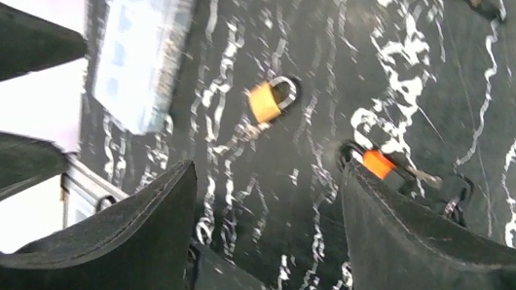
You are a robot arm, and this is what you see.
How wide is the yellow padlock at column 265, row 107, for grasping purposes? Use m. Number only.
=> 0.036
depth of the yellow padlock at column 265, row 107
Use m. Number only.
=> 0.440
